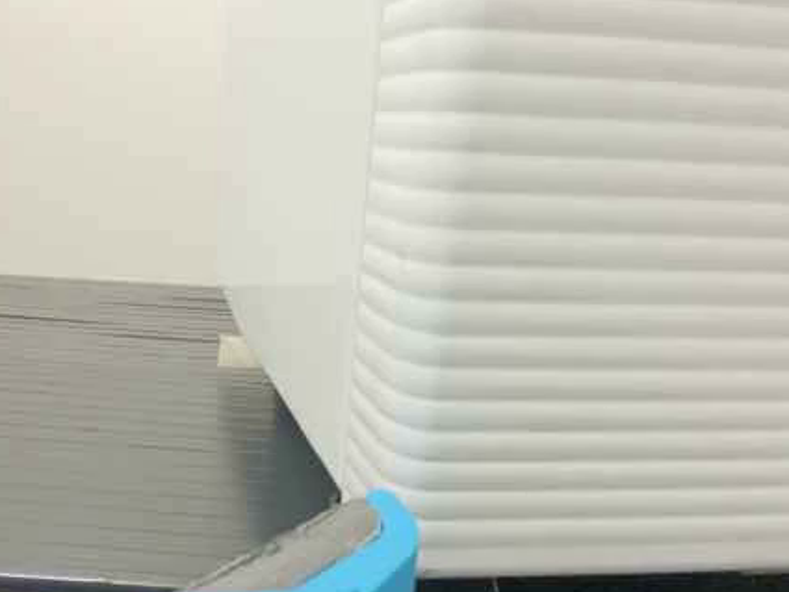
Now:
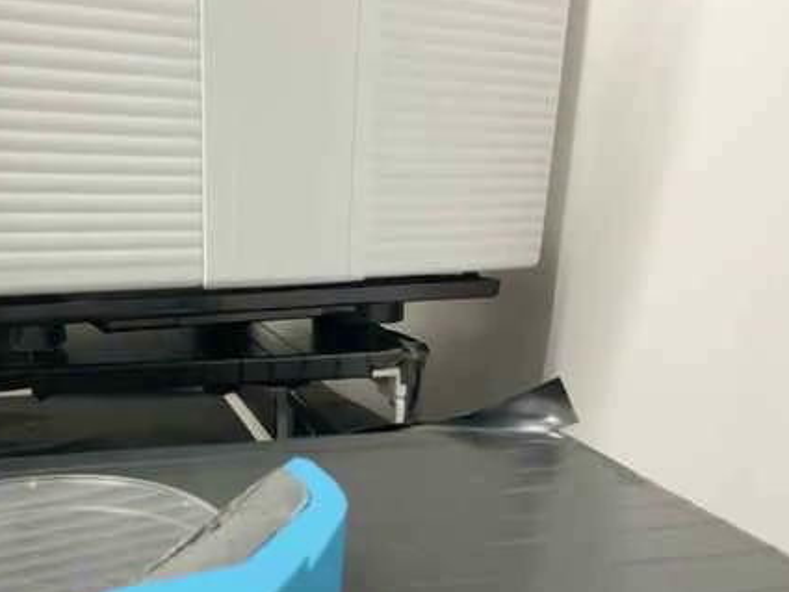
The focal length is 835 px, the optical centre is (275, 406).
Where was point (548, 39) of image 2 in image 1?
out of view
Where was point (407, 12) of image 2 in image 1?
out of view
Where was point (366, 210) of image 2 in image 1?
out of view
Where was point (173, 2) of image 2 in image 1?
out of view
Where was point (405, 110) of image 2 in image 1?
out of view
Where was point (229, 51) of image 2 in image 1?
out of view
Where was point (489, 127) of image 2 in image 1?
out of view
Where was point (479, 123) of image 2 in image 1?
out of view
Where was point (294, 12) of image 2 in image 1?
out of view
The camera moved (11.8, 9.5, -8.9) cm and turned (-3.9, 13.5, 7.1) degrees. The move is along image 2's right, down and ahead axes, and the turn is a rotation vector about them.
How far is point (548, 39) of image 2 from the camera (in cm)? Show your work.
Same point in image 1: out of view, so can't triangulate
Depth by eye ≈ 35.2 cm
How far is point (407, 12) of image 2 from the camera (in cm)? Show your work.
Same point in image 1: out of view, so can't triangulate
Depth by eye ≈ 33.5 cm
